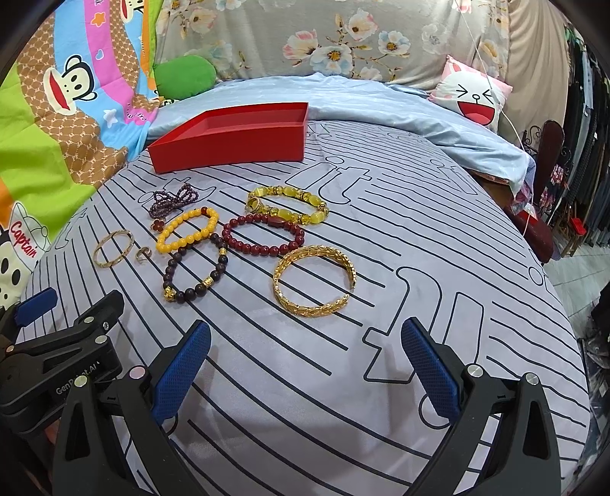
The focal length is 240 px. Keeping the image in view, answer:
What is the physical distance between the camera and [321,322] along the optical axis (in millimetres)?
143

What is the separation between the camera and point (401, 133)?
449 millimetres

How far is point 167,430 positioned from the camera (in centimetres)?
8.8

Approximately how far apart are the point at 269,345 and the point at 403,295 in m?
0.097

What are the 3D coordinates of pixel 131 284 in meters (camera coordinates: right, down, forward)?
(-0.150, 0.023, 0.162)

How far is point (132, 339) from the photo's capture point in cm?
12.6

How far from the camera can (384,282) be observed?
16.5cm

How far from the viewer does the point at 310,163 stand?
301mm

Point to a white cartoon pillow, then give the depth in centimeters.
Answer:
(473, 95), 68.7 centimeters

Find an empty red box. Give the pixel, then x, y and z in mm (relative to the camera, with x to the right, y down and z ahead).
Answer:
(233, 138), at (-97, -157, 276)

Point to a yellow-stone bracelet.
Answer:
(287,204)

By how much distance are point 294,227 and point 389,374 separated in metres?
0.136

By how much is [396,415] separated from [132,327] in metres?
0.183

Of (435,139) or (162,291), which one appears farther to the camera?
(435,139)

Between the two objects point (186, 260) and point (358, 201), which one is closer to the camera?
point (186, 260)

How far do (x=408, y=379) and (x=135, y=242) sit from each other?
26.5 centimetres

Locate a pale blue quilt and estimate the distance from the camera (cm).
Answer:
[381, 103], 57.2 cm

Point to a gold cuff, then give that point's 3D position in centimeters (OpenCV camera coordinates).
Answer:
(315, 281), at (0.6, 1.8, 16.7)

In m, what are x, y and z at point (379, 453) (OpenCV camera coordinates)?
(0.038, 0.101, 0.086)

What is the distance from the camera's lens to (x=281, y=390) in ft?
0.371

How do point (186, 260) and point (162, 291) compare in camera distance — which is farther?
point (186, 260)

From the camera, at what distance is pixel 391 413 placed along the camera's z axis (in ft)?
0.333
